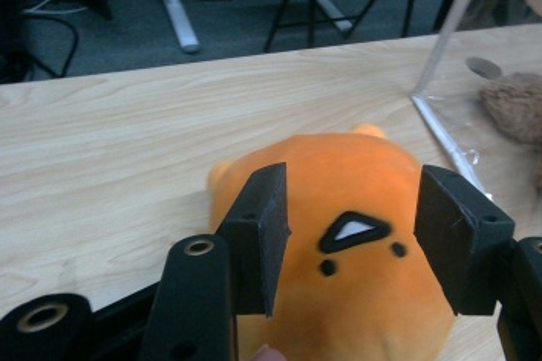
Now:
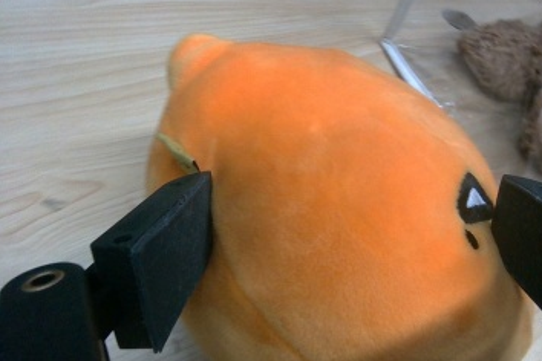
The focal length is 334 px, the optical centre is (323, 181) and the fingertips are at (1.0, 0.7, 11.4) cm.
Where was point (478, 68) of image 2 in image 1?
[498, 115]
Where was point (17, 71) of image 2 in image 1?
[143, 144]
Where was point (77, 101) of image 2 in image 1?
[184, 165]
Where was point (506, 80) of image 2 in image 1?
[522, 126]
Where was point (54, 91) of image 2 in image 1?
[168, 158]
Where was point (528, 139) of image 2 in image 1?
out of view
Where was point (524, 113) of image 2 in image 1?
[539, 157]
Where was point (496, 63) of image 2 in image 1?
[513, 112]
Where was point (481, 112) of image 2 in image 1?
[502, 155]
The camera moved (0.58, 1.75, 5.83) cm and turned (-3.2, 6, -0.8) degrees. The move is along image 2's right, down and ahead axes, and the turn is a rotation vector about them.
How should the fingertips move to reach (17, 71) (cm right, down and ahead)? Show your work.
In image 1: (143, 144)
Lens distortion: small
Without the rotation = (143, 144) rotated by (3.2, -6, 0.8) degrees = (94, 119)
Parallax in x = 94 - 17 = 77 px
Pixels from centre = 94 - 323 = -229 px
Depth = (focal length * move right - pixels from centre * move ahead) / parallax = (334 * 0.58 - (-229) * 5.83) / 77 = (193.72 - (-1335.07)) / 77 = 1528.79 / 77 = 19.9 cm
Right of the camera: about -18.4 cm
Down from the camera: about -6.6 cm
Offset = (right, down, depth) - fingertips = (-18.4, -6.6, 19.9) - (1.0, 0.7, 11.4) = (-19.4, -7.3, 8.5) cm
If I closed now, would that point be between the fingertips? no
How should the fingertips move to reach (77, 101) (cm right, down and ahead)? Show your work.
In image 1: (184, 165)
Lens distortion: small
Without the rotation = (184, 165) rotated by (3.2, -6, 0.8) degrees = (141, 143)
Parallax in x = 141 - 77 = 64 px
Pixels from centre = 141 - 323 = -182 px
Depth = (focal length * move right - pixels from centre * move ahead) / parallax = (334 * 0.58 - (-182) * 5.83) / 64 = (193.72 - (-1061.06)) / 64 = 1254.78 / 64 = 19.6 cm
Right of the camera = (x - centre x) * depth / focal length = (77 - 323) * 19.6 / 334 = -14.4 cm
Down from the camera = (y - centre y) * depth / focal length = (101 - 181) * 19.6 / 334 = -4.7 cm
Offset = (right, down, depth) - fingertips = (-14.4, -4.7, 19.6) - (1.0, 0.7, 11.4) = (-15.4, -5.4, 8.2) cm
If I closed now, would that point be between the fingertips? no
